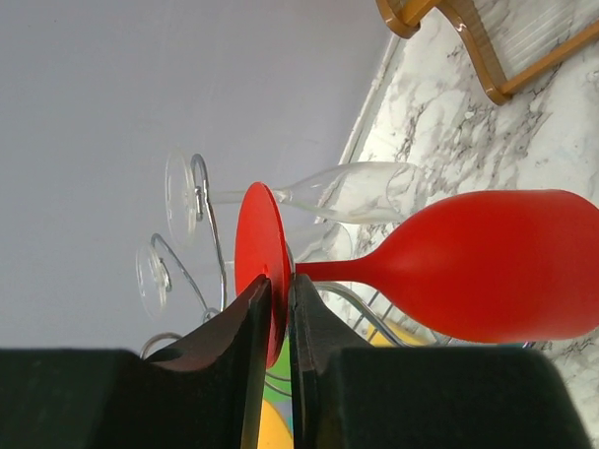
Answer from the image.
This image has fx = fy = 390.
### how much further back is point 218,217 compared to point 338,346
514mm

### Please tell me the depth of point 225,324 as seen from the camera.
93mm

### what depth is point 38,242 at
478mm

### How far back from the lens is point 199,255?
615mm

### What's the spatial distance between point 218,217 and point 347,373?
575mm

